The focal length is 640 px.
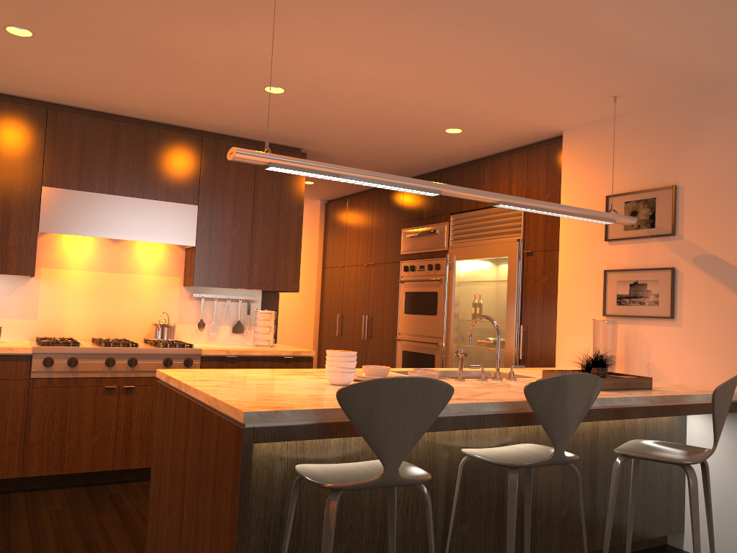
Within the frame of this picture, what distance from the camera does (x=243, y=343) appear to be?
5.40m

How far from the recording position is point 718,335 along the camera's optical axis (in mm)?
3470

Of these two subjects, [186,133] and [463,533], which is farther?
[186,133]

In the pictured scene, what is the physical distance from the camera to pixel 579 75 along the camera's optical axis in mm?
3503

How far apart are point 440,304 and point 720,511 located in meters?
2.80

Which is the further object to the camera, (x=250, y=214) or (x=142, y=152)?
(x=250, y=214)

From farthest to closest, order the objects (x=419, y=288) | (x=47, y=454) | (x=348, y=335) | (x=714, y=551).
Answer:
(x=348, y=335) → (x=419, y=288) → (x=47, y=454) → (x=714, y=551)

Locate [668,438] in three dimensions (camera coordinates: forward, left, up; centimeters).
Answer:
(351, -165, -89)

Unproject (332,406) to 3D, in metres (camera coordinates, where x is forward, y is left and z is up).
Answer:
(2.18, 0.12, -0.44)

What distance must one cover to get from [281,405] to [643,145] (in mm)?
2972

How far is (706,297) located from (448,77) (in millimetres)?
1890

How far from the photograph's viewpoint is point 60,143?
175 inches

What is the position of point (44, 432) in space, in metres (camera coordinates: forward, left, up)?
(4.06, 2.06, -0.99)

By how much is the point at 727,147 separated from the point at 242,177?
338cm

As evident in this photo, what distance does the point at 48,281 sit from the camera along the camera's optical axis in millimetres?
4673

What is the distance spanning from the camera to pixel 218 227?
501 centimetres

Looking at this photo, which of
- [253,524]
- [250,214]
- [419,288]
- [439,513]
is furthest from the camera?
[419,288]

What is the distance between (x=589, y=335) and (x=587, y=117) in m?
1.44

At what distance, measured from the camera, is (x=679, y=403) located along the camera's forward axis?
310cm

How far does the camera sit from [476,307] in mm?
5310

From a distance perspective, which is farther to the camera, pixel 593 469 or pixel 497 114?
pixel 497 114

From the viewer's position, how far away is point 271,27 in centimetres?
308

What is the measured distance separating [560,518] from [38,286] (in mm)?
3831
